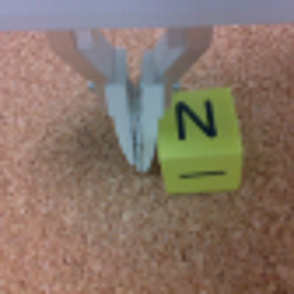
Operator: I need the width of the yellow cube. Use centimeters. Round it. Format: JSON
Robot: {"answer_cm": 3}
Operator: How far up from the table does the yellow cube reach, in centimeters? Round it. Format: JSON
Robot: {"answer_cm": 4}
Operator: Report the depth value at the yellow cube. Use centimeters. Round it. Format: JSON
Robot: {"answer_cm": 15}
